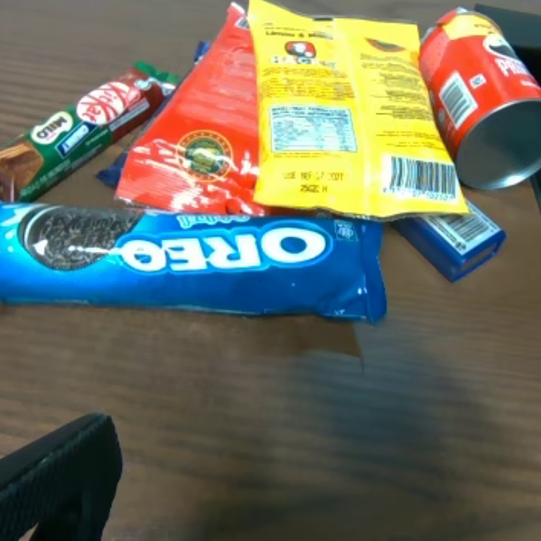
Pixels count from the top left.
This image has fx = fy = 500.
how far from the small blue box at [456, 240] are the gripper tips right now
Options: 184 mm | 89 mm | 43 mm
184 mm
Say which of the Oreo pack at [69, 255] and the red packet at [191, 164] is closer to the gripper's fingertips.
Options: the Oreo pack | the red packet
the Oreo pack
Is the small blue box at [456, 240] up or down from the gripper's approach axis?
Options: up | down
down
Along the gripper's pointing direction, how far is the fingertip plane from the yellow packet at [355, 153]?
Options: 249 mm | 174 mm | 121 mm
174 mm
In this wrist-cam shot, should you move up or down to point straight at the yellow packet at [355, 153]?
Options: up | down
up
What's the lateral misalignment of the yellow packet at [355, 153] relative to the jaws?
6 mm right
